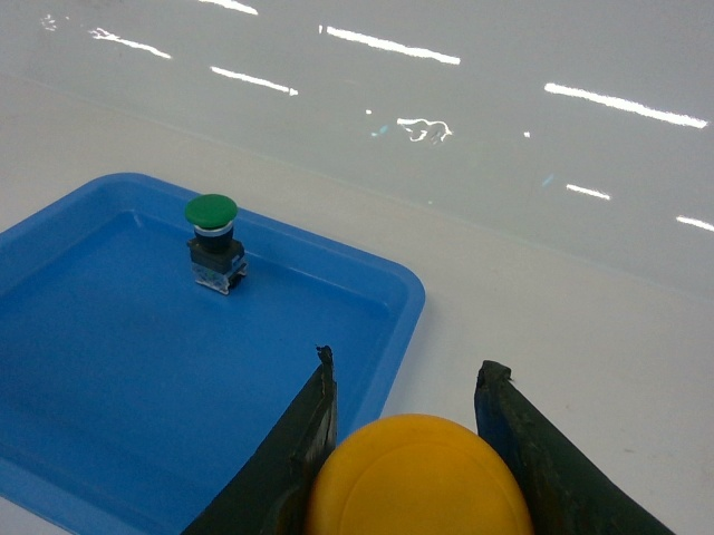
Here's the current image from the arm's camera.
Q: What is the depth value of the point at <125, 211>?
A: Somewhere near 428 mm.
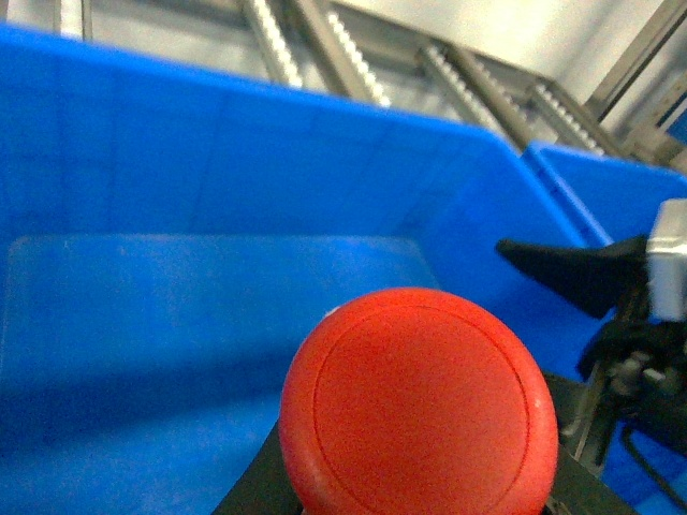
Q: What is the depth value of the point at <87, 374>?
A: Somewhere near 289 mm.
